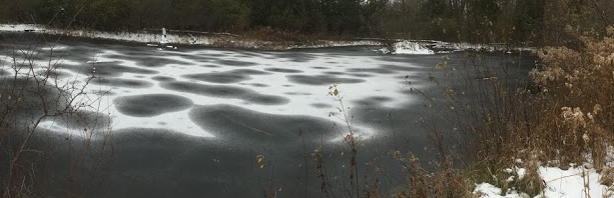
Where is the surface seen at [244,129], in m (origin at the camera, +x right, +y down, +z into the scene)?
(-0.88, 0.42, 7.77)

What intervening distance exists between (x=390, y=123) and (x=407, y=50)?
18197mm

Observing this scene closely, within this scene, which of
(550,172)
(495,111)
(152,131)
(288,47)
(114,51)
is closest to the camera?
(550,172)

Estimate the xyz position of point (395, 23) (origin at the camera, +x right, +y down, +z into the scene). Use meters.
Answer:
(4.55, -3.91, 29.40)

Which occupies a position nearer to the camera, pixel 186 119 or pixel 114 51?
pixel 186 119

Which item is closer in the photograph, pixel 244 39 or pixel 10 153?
pixel 10 153

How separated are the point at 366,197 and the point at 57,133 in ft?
13.8

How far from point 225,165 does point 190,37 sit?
21.2 m

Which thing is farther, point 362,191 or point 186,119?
point 186,119

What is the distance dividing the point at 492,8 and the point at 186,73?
69.0ft

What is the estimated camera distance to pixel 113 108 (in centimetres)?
848

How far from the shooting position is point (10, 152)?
220 inches

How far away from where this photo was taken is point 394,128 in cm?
809

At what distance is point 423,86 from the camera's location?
494 inches

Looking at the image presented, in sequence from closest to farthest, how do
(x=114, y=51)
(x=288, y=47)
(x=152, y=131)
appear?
(x=152, y=131) → (x=114, y=51) → (x=288, y=47)

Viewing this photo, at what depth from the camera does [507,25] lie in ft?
68.5

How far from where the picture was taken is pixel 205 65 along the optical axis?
49.7 ft

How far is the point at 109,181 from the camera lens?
5.55 metres

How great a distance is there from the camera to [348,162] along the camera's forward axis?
650 centimetres

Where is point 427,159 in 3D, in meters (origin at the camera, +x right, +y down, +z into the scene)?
(1.36, 0.68, 6.57)

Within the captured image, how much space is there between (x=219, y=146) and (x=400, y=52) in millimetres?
19261

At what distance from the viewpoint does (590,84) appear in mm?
5160

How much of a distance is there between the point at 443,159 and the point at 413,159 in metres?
0.86
